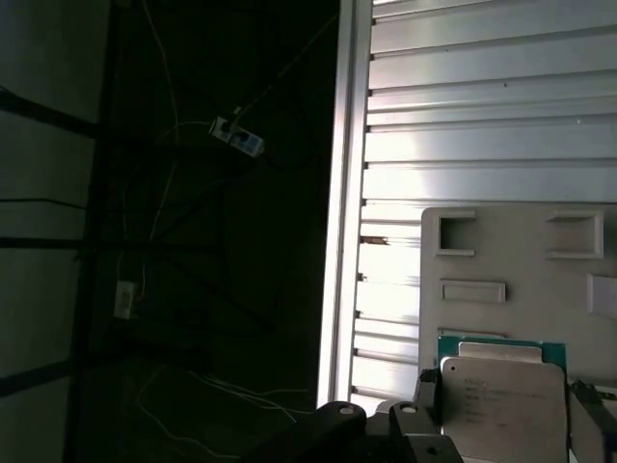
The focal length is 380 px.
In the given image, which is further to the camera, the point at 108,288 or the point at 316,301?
the point at 108,288

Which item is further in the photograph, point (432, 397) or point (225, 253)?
point (225, 253)

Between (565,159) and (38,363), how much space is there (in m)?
1.926

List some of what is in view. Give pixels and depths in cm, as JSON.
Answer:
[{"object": "cpu", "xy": [504, 396], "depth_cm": 14.3}]

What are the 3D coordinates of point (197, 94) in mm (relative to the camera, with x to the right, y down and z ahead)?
(-444, -586, 1540)

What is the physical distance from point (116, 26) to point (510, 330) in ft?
6.483

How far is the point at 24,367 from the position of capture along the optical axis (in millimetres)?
1530

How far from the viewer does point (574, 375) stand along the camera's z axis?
1.063ft

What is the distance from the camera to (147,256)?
1553mm

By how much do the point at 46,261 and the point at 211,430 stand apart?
0.962 metres

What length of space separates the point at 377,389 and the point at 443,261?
0.138 metres

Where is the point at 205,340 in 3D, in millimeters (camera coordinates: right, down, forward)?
(-384, 387, 1448)

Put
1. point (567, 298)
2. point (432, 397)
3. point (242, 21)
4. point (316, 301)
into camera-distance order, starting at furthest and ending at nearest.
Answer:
point (242, 21) > point (316, 301) > point (567, 298) > point (432, 397)

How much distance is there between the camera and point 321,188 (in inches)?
53.68

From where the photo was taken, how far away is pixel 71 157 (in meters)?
1.610

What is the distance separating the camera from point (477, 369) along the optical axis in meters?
0.149

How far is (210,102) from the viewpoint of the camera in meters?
1.519

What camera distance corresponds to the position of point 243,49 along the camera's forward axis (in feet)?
4.917
